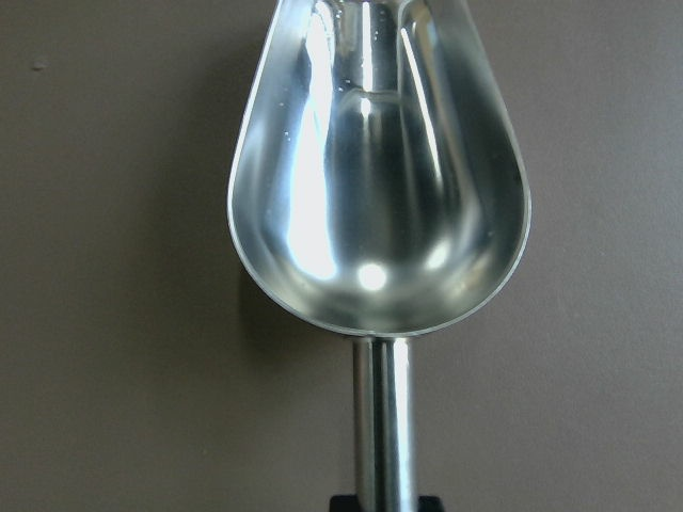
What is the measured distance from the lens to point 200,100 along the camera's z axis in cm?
20.7

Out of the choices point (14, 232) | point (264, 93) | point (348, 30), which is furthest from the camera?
point (14, 232)

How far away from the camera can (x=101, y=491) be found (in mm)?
185

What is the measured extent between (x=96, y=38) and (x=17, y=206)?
78 mm

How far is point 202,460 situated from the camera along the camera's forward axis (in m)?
0.19

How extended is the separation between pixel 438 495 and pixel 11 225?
0.20 meters

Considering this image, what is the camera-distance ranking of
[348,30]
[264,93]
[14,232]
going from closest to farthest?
[264,93] → [348,30] → [14,232]

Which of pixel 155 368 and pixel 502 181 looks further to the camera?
pixel 155 368

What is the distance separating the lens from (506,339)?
19.5 centimetres

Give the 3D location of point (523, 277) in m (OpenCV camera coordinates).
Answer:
(0.072, 0.009, 0.198)

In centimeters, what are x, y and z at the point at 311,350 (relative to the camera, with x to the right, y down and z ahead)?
(-1.2, 3.8, 19.3)

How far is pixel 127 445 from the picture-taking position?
0.19m

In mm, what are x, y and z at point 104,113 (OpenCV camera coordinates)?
(-99, -59, 205)

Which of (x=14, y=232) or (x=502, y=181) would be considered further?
(x=14, y=232)

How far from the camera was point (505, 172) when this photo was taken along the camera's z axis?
160 millimetres

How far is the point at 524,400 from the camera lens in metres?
0.19

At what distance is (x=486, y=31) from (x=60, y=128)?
0.605 ft

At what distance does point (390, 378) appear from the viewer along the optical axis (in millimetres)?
122

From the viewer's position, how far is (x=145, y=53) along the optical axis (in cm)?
20.9

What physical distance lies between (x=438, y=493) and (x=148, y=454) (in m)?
0.11

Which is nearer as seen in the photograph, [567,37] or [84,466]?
[84,466]

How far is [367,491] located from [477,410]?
3.49 inches

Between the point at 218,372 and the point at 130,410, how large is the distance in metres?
0.04
